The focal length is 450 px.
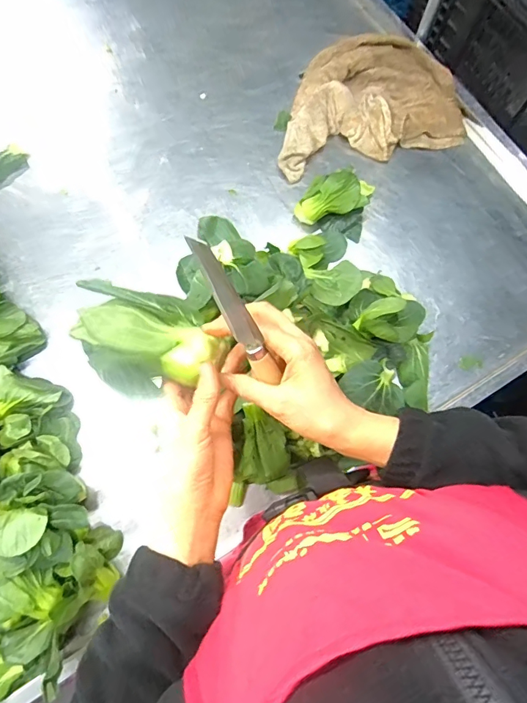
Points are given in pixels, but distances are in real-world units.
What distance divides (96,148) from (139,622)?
2.253 ft

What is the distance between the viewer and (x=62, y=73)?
2.537ft

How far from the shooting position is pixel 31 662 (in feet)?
1.627

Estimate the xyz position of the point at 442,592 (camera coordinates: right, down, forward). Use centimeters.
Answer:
(8.2, 11.0, 20.5)

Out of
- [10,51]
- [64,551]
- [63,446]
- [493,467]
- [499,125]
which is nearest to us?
[493,467]

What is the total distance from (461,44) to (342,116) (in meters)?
0.220

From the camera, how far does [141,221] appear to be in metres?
0.694

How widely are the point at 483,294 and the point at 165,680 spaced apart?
60.6cm

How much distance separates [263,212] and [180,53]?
13.35 inches

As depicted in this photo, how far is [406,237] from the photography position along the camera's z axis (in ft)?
2.234

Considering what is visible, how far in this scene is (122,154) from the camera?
0.726 m

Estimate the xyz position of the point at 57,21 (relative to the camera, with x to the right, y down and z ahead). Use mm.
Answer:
(-366, -589, 803)

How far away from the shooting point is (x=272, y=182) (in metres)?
0.703

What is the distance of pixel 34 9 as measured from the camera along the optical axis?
81.5cm

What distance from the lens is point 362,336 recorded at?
58.8 centimetres

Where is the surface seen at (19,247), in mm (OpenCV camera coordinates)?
(-372, -159, 687)

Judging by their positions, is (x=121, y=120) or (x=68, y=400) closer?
(x=68, y=400)

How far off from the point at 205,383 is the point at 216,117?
54.7cm

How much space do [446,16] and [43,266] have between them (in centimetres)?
72.5

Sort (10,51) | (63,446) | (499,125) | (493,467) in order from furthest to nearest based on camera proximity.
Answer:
(10,51)
(499,125)
(63,446)
(493,467)

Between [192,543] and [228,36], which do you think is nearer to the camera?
[192,543]

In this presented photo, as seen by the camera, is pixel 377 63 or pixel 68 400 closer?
pixel 68 400

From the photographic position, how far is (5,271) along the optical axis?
0.677m
